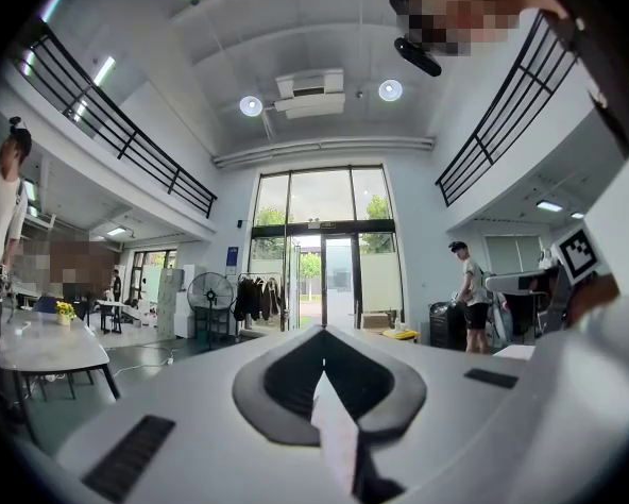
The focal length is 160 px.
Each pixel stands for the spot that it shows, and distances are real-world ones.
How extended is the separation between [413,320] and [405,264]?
3.940 feet

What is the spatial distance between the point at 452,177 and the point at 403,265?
8.015ft

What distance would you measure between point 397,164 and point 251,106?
157.12 inches

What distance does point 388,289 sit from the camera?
132.07 inches

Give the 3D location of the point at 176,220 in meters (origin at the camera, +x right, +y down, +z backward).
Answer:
(-2.946, -0.645, -2.810)

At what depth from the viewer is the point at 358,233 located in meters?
3.690

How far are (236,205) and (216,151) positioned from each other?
197.2 centimetres

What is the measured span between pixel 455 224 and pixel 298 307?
13.045 ft

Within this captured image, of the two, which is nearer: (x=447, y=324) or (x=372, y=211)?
(x=447, y=324)

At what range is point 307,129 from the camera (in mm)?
4099

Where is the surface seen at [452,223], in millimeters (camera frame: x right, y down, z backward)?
(3030, -603, -2839)

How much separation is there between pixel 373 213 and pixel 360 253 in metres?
1.106

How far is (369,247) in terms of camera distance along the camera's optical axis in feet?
11.977

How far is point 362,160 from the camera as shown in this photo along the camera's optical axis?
3962 mm

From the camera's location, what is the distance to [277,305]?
324.1cm

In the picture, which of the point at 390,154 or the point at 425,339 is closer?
the point at 425,339

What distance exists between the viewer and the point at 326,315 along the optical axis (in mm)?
3428

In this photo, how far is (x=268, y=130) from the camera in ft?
11.973

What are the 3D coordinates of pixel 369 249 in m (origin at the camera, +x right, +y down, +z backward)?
(1.283, -0.058, -3.640)

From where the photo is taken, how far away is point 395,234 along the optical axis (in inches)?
140.09
